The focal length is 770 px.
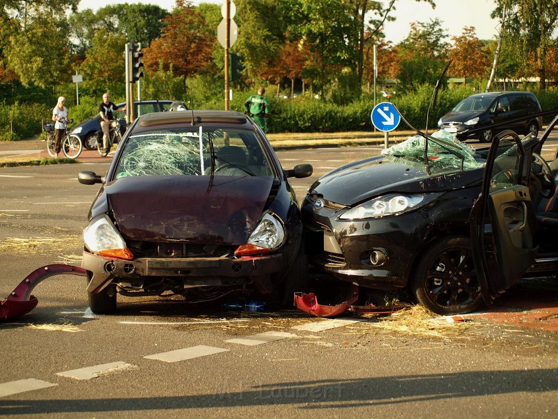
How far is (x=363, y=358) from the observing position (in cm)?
493

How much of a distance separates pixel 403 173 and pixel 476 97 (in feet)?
85.5

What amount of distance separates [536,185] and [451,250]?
1124mm

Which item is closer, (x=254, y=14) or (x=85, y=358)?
(x=85, y=358)

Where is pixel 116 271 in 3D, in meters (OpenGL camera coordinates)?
(-1.19, -0.46, -5.65)

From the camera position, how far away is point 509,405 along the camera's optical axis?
161 inches

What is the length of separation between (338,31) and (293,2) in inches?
119

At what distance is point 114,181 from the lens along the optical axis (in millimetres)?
6641

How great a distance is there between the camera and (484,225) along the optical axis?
5300 mm

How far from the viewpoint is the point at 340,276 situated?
20.0 feet

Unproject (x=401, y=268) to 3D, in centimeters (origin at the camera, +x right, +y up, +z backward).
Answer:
(94, -45, -592)

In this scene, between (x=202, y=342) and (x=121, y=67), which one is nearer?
(x=202, y=342)

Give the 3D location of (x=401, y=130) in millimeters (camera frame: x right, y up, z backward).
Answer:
(6346, 4072, -39935)

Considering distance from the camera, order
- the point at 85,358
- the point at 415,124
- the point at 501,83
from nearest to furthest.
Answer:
the point at 85,358
the point at 415,124
the point at 501,83

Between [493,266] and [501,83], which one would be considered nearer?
[493,266]

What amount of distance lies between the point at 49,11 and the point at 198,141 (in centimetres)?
4926

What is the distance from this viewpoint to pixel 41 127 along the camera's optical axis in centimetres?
3685

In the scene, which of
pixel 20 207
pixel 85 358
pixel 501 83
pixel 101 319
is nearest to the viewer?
pixel 85 358

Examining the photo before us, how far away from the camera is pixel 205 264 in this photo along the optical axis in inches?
221

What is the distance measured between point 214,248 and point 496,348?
2115mm

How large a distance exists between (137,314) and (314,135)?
2916cm

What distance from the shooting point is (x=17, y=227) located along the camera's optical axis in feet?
35.0

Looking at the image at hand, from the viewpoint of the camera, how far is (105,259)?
5.69m
